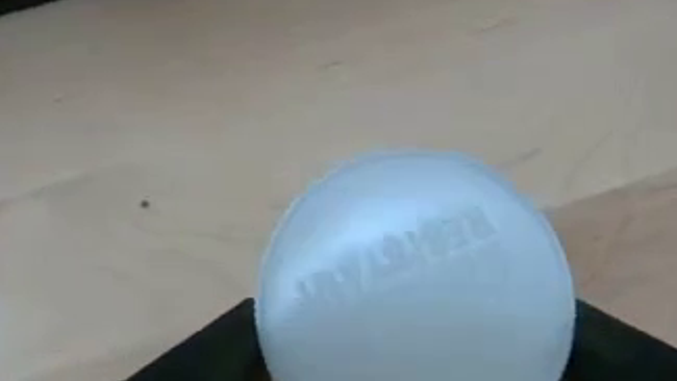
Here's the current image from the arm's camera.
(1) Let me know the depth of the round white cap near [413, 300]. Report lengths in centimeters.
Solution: ~9.0 cm
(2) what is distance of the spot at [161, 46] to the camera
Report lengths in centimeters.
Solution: ~17.5 cm
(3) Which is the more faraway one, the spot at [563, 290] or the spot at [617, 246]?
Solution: the spot at [617, 246]
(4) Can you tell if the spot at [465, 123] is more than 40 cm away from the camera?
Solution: nope
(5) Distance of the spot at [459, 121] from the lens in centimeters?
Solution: ~17.0 cm
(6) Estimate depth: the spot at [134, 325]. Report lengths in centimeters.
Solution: ~15.7 cm
